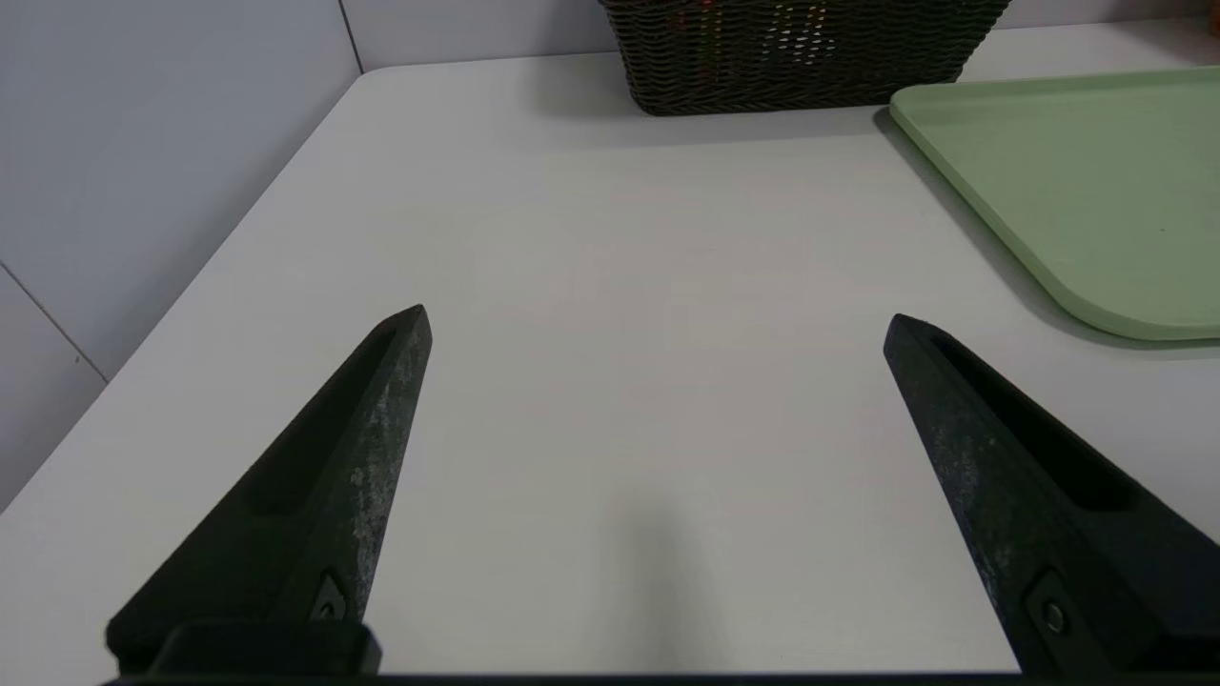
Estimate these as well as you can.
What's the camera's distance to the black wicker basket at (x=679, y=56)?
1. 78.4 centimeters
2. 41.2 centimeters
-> 2. 41.2 centimeters
